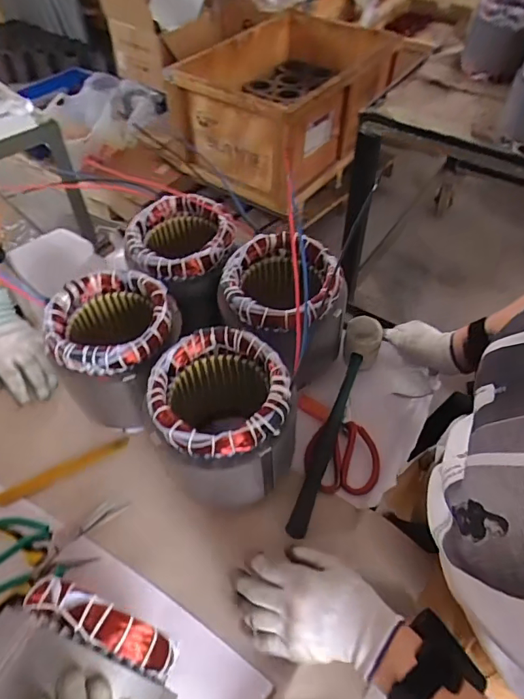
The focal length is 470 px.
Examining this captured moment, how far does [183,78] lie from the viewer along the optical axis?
232.1 centimetres

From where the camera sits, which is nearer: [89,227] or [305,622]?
[305,622]

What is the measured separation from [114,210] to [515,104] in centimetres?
203.4

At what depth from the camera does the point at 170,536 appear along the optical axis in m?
0.511

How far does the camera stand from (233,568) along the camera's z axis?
1.576 feet

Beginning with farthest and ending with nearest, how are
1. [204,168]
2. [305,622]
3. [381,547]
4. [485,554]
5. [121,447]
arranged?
[204,168]
[121,447]
[381,547]
[305,622]
[485,554]

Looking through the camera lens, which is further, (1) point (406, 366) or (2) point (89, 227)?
(2) point (89, 227)

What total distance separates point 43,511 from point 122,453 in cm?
10.9

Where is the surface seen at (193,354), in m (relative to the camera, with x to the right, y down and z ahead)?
(-0.075, 0.005, 0.506)

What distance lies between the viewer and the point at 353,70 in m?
2.299

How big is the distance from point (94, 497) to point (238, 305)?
283 mm

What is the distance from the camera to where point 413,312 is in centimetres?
203.1

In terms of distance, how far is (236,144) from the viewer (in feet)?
7.417

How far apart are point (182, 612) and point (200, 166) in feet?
7.291

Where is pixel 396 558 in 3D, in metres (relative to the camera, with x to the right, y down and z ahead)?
(0.141, 0.219, 0.489)

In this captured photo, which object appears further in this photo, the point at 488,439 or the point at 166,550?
the point at 166,550

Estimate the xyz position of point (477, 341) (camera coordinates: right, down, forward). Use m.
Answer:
(0.256, -0.009, 0.554)

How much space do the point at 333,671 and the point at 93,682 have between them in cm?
21.5

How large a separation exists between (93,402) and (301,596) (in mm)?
336

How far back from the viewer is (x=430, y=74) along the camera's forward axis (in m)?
1.465

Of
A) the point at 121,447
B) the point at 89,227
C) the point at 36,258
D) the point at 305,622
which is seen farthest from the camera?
the point at 89,227

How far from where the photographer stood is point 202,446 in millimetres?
419

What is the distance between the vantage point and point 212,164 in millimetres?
2310
